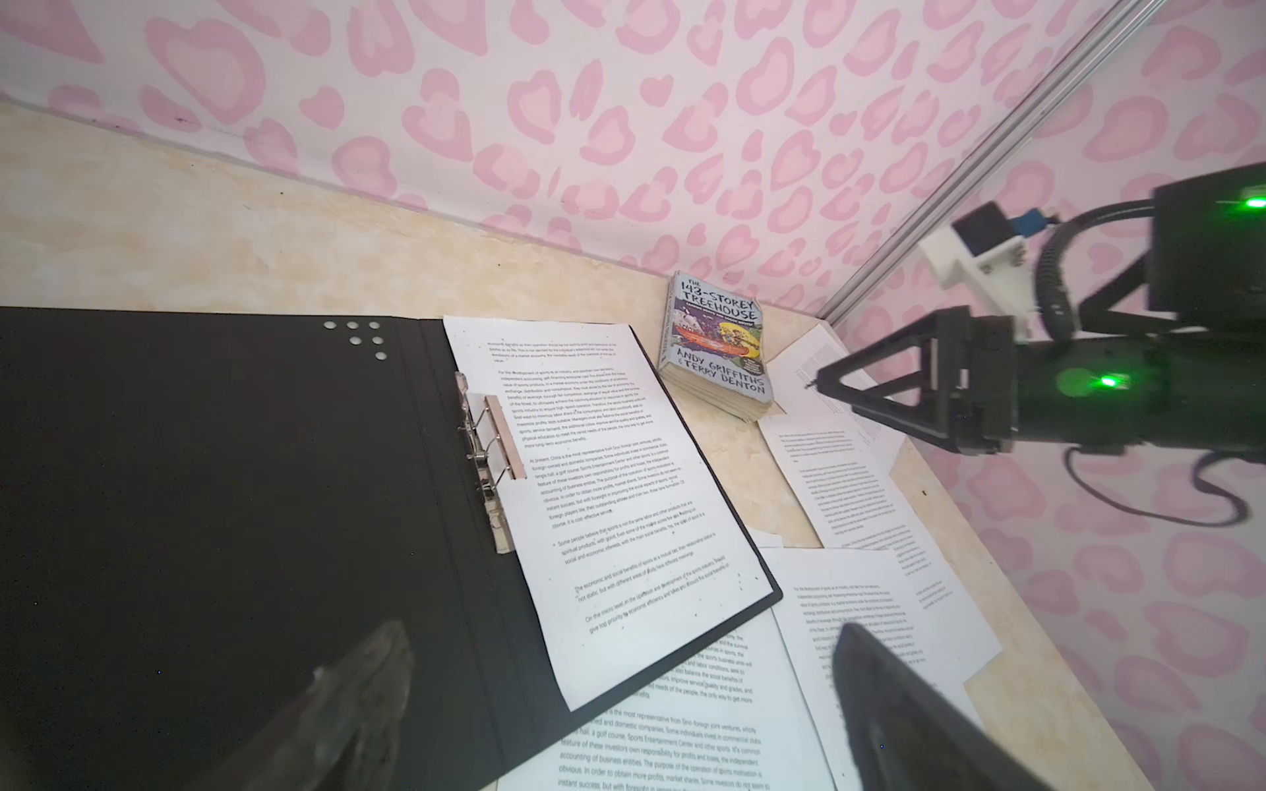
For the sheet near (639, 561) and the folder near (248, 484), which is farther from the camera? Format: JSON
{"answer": "sheet"}
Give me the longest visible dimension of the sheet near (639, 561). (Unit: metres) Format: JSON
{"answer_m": 0.295}
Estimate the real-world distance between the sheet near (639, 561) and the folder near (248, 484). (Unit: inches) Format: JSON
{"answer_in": 9.9}
